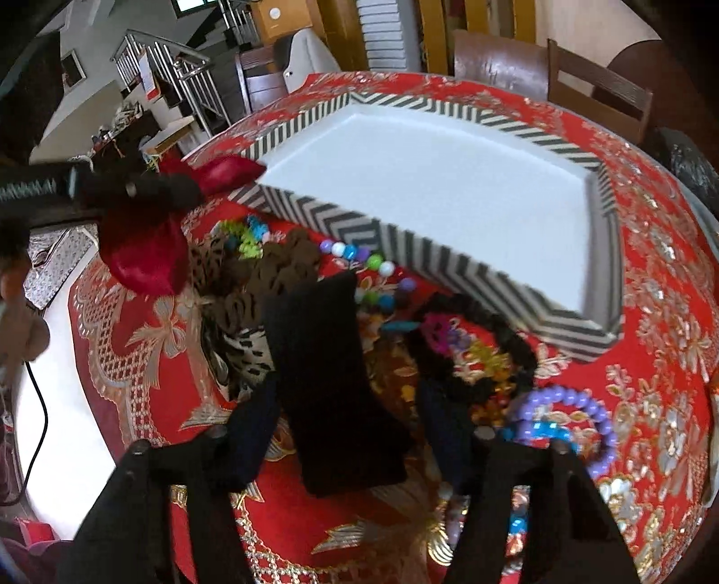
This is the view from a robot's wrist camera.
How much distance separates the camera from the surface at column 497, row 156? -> 0.218 m
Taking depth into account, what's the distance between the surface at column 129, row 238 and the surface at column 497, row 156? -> 0.307 m
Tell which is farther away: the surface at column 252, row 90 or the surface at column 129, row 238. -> The surface at column 252, row 90
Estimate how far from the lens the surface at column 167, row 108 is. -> 1.792 m
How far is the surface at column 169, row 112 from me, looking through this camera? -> 1.836 m
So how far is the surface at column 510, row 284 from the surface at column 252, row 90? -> 1.286 m
